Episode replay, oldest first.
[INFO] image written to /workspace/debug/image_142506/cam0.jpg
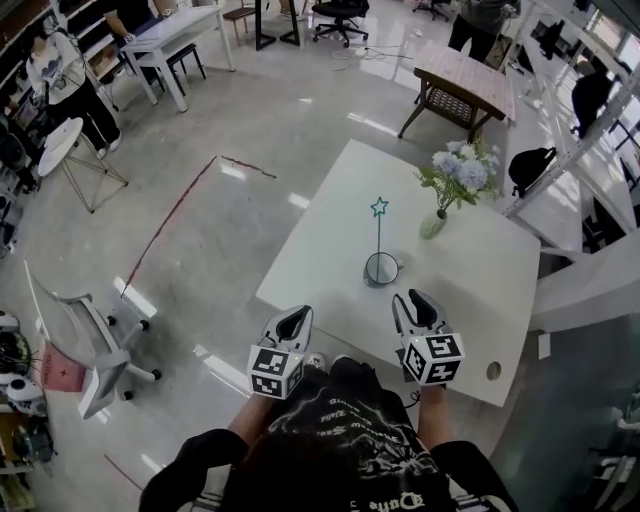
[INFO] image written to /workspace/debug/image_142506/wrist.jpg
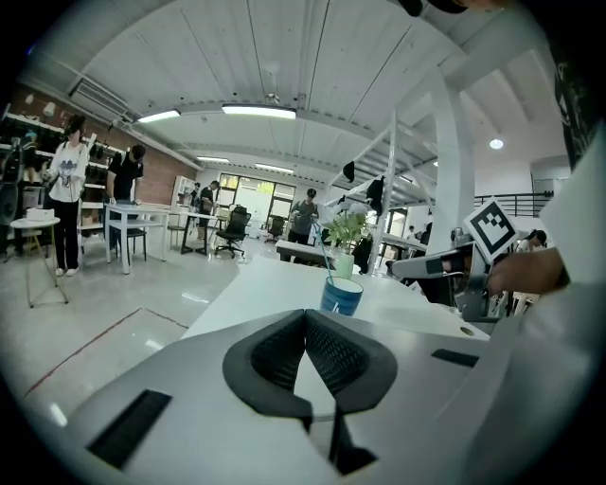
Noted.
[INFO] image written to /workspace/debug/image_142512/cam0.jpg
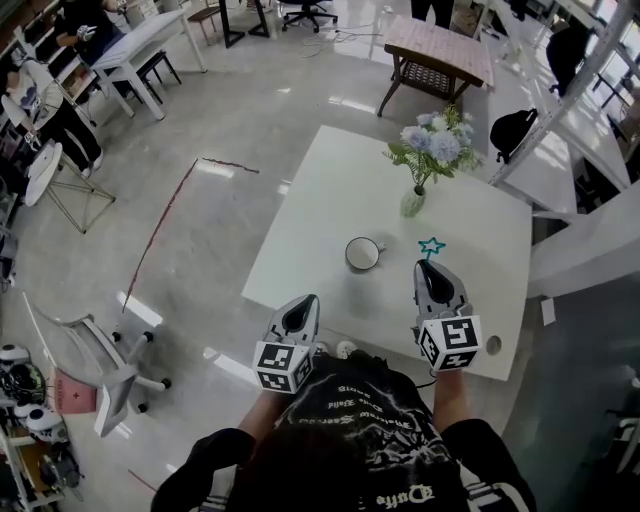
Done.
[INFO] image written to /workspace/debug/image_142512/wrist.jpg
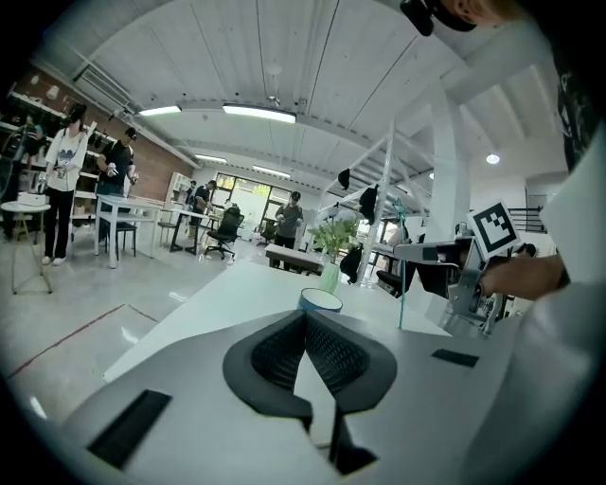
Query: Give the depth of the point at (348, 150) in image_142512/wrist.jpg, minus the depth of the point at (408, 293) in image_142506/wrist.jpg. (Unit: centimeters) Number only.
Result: 244
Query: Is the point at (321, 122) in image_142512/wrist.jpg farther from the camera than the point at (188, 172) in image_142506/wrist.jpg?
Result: No.
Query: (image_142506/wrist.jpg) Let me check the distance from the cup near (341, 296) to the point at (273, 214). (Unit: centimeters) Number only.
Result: 485
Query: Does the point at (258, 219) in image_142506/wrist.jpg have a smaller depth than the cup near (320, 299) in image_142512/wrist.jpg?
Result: No.
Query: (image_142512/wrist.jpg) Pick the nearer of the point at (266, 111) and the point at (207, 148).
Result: point at (266, 111)
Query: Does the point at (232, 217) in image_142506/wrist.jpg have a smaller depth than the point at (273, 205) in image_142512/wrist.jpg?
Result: Yes.
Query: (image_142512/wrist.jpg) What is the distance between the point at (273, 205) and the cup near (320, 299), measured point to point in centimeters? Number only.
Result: 505
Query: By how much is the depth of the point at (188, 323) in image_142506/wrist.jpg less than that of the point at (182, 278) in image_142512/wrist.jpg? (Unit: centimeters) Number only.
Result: 65
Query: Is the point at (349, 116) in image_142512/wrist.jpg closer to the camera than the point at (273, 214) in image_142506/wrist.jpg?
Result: Yes.
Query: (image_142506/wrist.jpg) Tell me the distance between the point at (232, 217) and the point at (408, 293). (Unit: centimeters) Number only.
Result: 375
